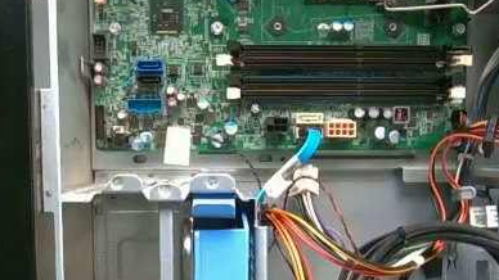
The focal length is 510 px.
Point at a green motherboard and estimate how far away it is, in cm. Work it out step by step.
Location: (247, 34)
Edges: (94, 16), (466, 16)
Size in the image = 466 - 94 = 372 px
Actual size ≈ 24.5 cm
Depth = focal length * actual size / size in the image = 510 * 24.5 / 372 = 33.6 cm
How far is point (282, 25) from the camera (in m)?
0.333
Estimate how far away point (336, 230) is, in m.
0.355
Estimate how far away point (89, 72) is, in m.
0.331
